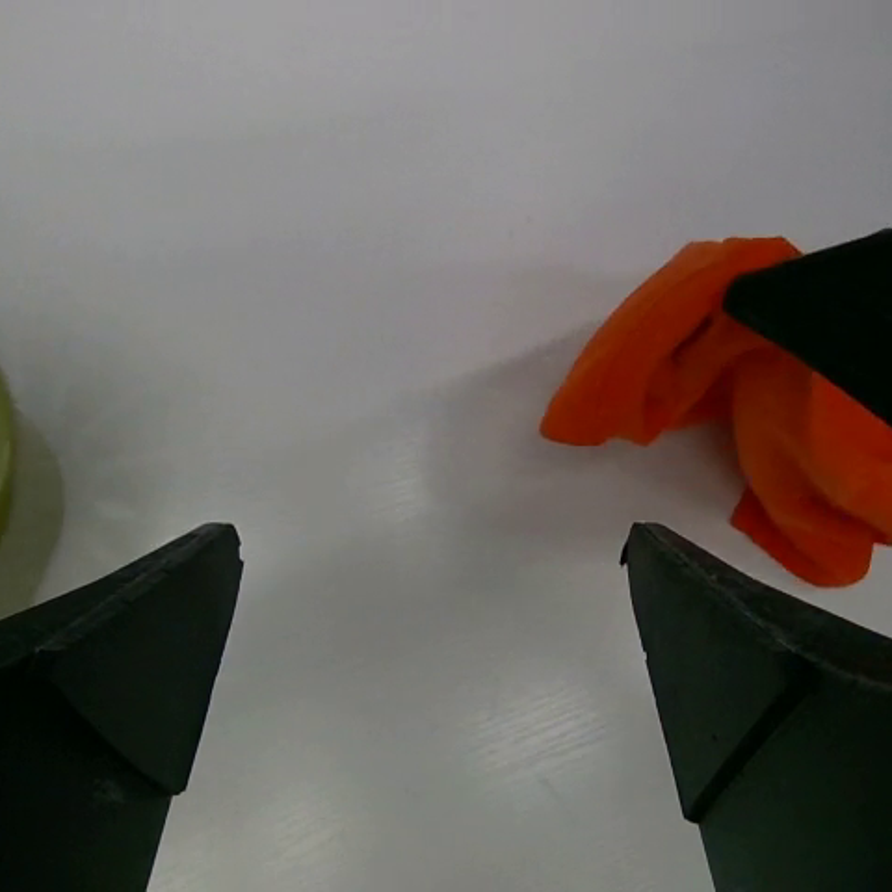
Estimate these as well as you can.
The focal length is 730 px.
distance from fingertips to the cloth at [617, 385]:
173 millimetres
